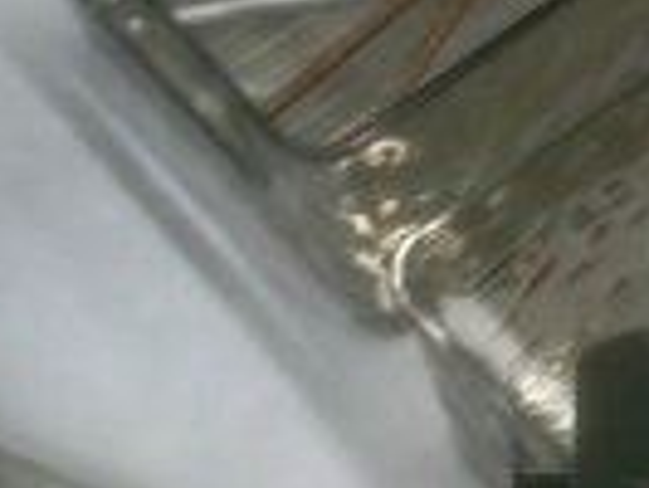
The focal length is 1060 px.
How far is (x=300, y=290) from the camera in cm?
28.4

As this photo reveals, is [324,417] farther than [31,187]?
No

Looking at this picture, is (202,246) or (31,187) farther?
(31,187)

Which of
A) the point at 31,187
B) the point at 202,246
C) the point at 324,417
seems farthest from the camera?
the point at 31,187

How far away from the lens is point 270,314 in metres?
0.282

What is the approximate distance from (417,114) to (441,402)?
3.15 inches

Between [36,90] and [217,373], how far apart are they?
11.2cm

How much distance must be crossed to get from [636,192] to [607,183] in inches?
0.64

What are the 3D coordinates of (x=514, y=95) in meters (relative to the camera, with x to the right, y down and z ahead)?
(0.039, -0.031, 0.220)

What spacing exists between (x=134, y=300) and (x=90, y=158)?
4.9cm

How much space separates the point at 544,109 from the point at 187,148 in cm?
12.1

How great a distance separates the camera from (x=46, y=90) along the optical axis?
339 mm

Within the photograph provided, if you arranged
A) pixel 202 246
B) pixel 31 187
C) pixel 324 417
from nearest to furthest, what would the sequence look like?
1. pixel 324 417
2. pixel 202 246
3. pixel 31 187

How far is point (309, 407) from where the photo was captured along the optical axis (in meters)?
0.266

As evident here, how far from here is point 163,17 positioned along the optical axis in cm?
23.4

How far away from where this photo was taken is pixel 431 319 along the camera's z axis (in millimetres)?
184

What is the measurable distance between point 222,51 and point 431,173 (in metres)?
0.127

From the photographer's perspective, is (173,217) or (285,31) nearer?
(173,217)

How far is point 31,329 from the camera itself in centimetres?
29.6

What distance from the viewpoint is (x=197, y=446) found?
26.7cm

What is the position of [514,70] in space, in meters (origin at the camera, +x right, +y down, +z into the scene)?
(0.039, -0.035, 0.217)

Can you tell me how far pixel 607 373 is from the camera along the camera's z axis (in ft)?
0.317

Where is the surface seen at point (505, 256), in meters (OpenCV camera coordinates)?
(0.036, 0.002, 0.212)
